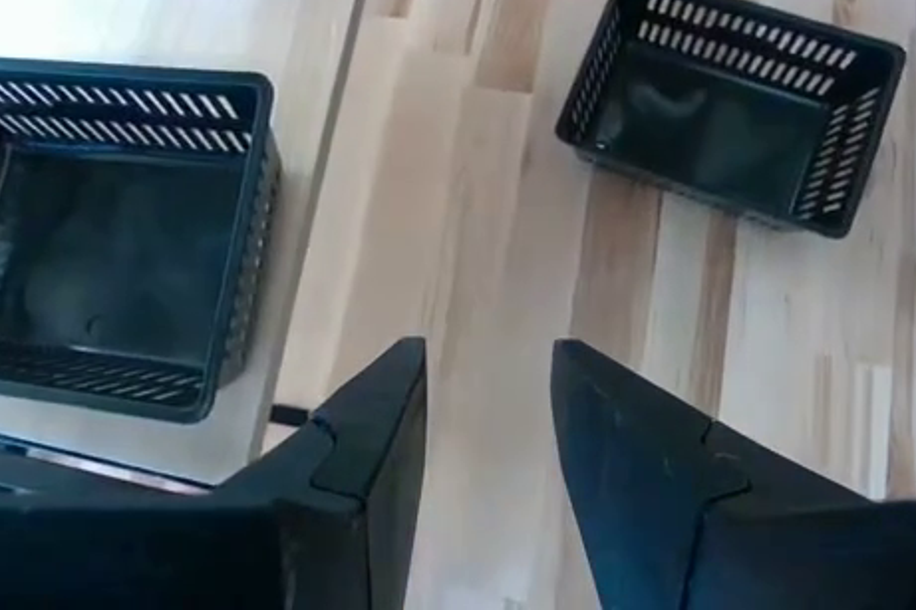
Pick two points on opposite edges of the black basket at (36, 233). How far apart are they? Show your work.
Physical size ≈ 11.3 cm
Edge pixels: (12, 393), (65, 64)
Size in the image = √((65 − 12)² + (393 − 64)²) = 333 px
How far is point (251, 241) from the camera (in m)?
0.212
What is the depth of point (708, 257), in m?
0.379
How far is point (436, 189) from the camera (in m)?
0.408
